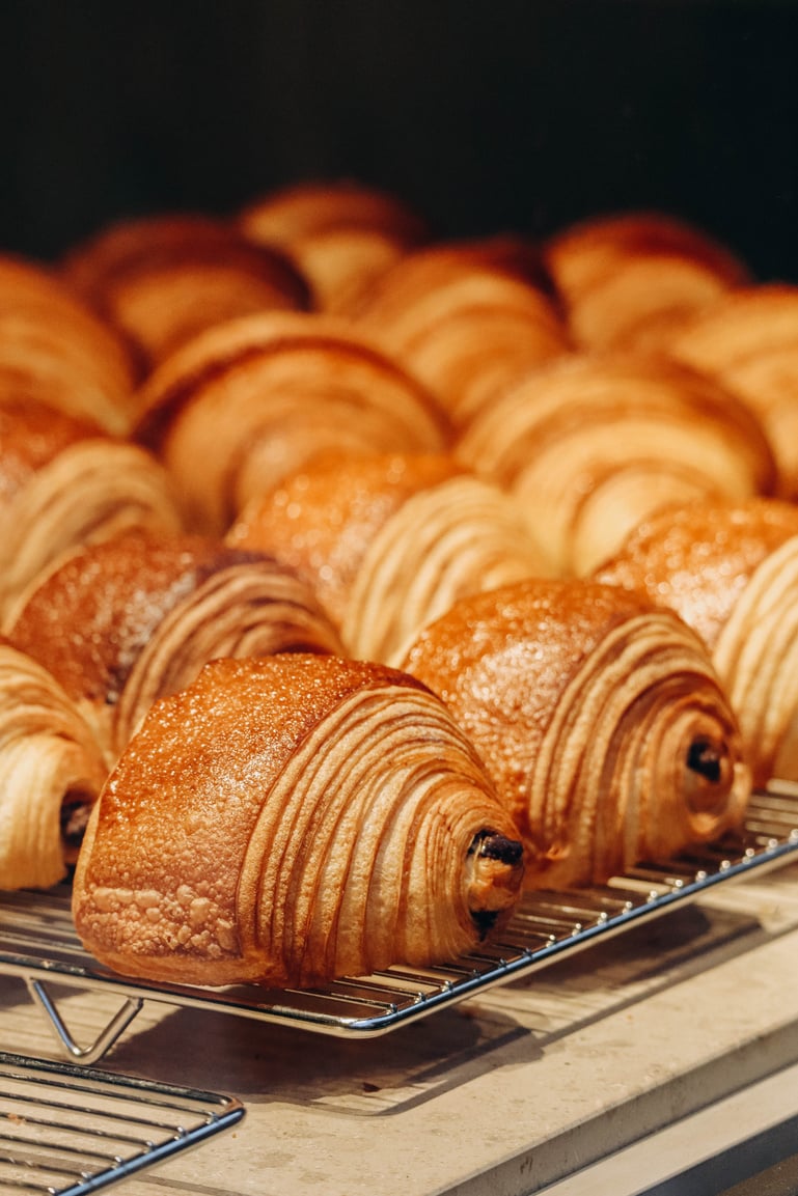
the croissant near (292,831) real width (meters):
0.072
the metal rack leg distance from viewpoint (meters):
0.601
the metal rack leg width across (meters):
0.022
